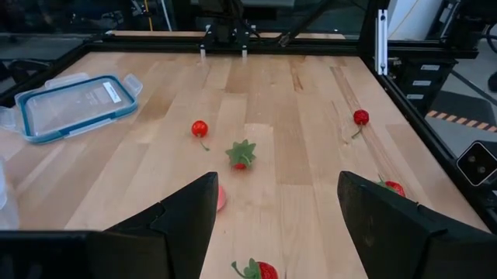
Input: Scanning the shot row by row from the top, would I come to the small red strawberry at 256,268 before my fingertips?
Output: no
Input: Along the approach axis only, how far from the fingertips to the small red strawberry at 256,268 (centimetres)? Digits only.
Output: 7.4
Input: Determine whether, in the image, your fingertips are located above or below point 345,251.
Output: above
